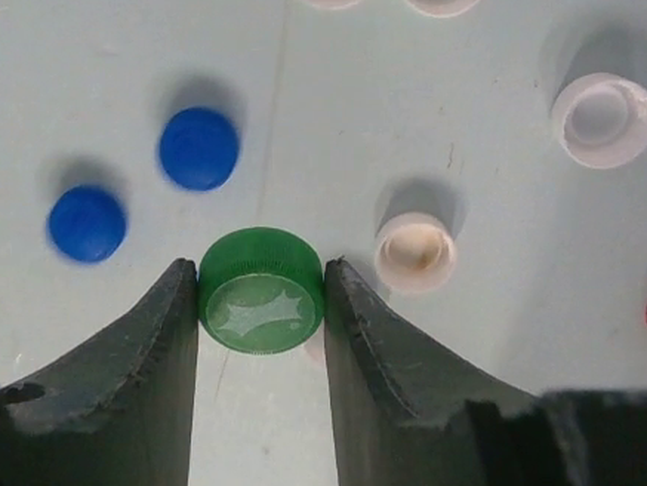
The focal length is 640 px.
The white bottle cap located at <606, 113> is placed, relative to the green cap located at <261, 274>, to the right in this shot.
Horizontal move in the image needed to bring the blue cap located at <200, 145> to the white bottle cap located at <606, 113>: right.
Against the green cap located at <261, 274>, in depth from the camera, the blue cap located at <200, 145> is farther.
Considering only the image's vertical axis, the way the blue cap located at <200, 145> lies from the green cap located at <261, 274> is up.
Pushing the green cap located at <261, 274> to the white bottle cap located at <606, 113> moves it, in depth from the camera, farther
